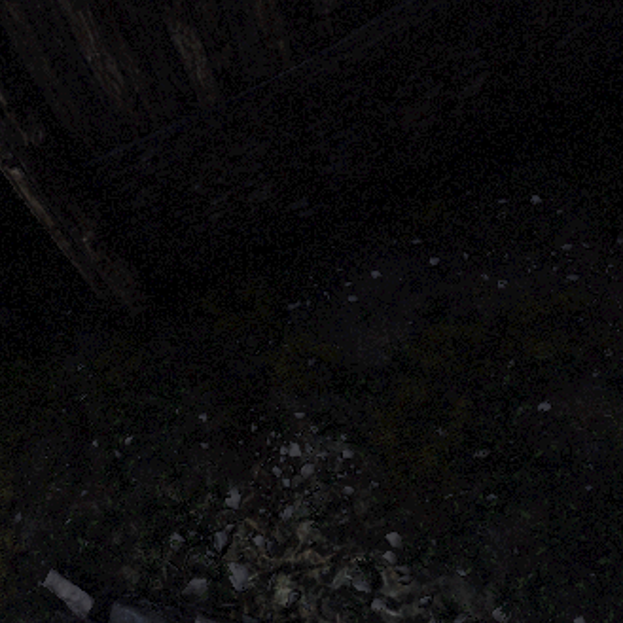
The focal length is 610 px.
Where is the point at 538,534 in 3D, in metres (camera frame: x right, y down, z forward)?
(1.78, 1.82, 5.58)

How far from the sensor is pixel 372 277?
7105mm

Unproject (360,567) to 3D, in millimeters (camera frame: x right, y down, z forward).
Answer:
(357, 2214, 5595)

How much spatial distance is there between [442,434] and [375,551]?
1.24 m

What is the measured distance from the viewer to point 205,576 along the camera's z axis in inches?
226

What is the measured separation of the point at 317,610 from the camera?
548 centimetres

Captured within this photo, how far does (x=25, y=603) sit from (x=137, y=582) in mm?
1220

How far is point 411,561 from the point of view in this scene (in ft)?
18.3

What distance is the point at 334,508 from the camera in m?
5.89

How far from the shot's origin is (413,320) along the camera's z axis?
6743 millimetres

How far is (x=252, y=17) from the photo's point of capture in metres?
5.00

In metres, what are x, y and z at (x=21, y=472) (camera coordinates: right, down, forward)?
(-3.34, 1.85, 6.54)

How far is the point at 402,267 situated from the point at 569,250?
65.3 inches

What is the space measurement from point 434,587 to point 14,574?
158 inches

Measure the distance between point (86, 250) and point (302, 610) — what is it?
154 inches

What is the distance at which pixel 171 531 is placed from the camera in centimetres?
595

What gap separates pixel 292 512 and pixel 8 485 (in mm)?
3196

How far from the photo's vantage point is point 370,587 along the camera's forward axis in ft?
18.1
